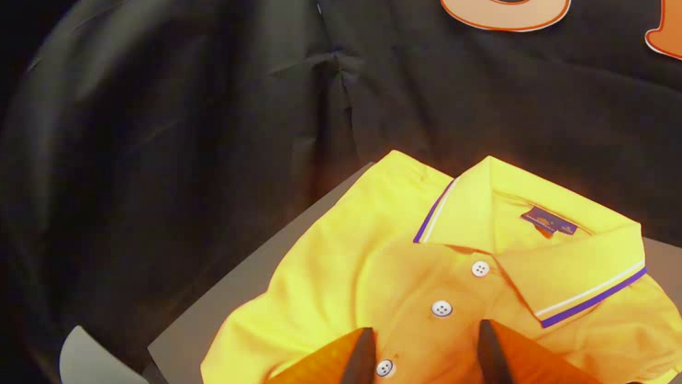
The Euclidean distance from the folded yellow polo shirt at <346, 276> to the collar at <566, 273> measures 15.3 cm.
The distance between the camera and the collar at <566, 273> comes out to 14.1 cm.
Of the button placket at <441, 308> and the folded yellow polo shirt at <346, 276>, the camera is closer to the button placket.
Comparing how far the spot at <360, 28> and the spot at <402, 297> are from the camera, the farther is the spot at <360, 28>.
